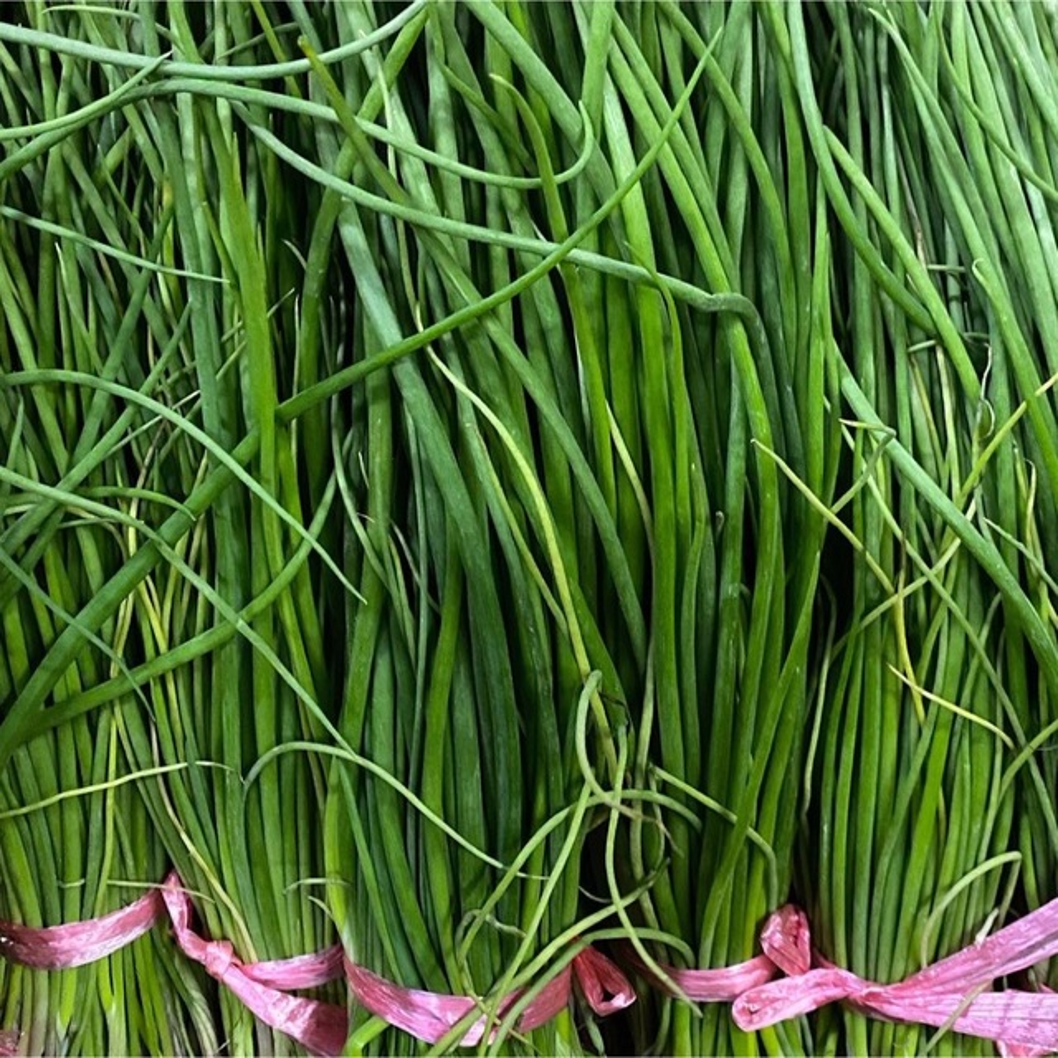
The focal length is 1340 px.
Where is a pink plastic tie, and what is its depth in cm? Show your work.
Location: (455, 1007)
Edge pixels: (356, 1000), (630, 991)
Size in pixels = sqrt((630 - 356)^2 + (1000 - 991)^2) = 274 px
Physical size ≈ 7.5 cm
Depth = focal length * physical size / size in pixels = 1340 * 7.5 / 274 = 36.7 cm
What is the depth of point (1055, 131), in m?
0.379
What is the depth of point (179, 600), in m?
0.375
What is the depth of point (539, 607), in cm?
34.8
